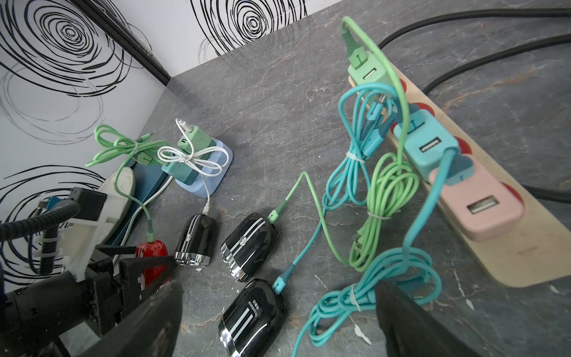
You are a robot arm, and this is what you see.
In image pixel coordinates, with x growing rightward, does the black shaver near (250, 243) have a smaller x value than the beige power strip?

yes

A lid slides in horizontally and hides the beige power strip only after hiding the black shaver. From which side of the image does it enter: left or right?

left

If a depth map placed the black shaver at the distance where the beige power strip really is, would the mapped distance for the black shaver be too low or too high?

too low

